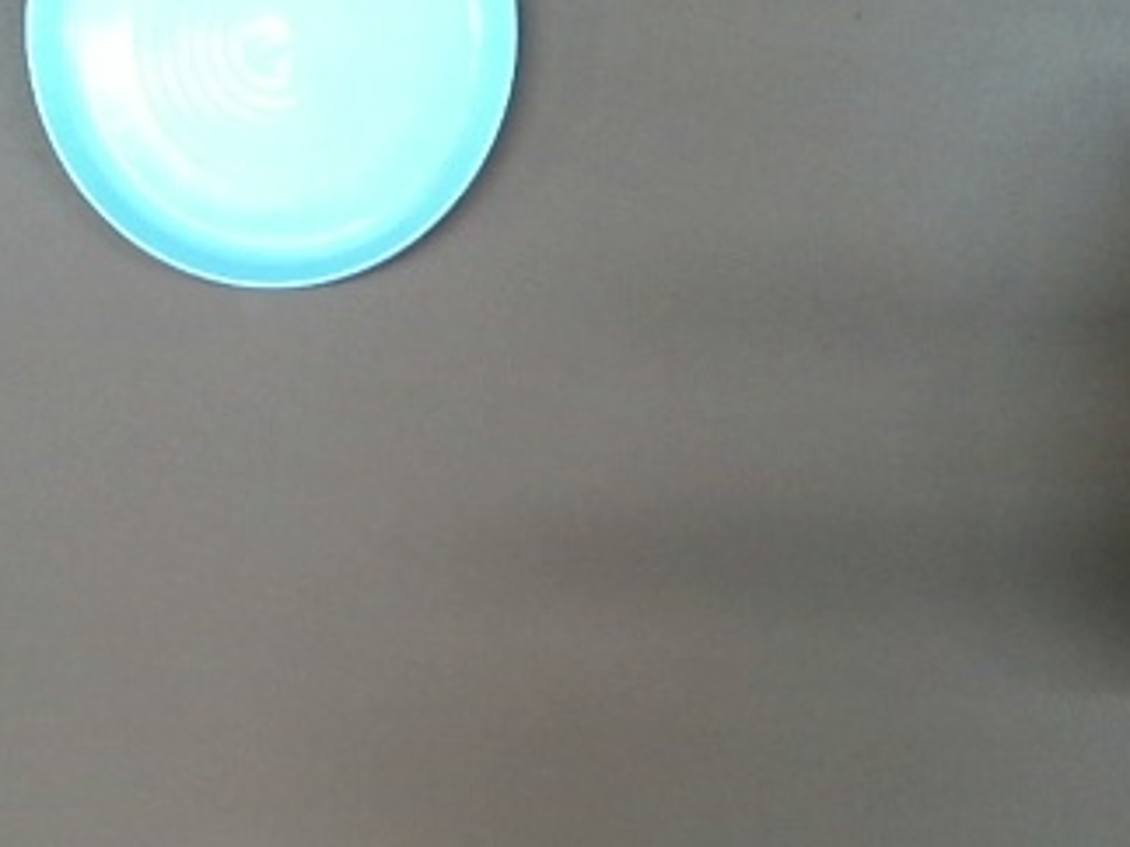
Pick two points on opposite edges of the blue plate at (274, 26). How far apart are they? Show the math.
True size: about 18.9 cm
Edges: (22, 29), (519, 29)
Apparent size = 519 - 22 = 497 px
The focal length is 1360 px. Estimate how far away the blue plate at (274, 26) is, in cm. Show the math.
Distance from the camera = focal length * true size / apparent size = 1360 * 18.9 / 497 = 51.7 cm
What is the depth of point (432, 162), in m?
0.526
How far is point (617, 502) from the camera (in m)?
0.564
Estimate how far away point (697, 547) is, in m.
0.567
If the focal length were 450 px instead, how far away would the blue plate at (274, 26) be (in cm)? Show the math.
Distance from the camera = focal length * true size / apparent size = 450 * 18.9 / 497 = 17.1 cm
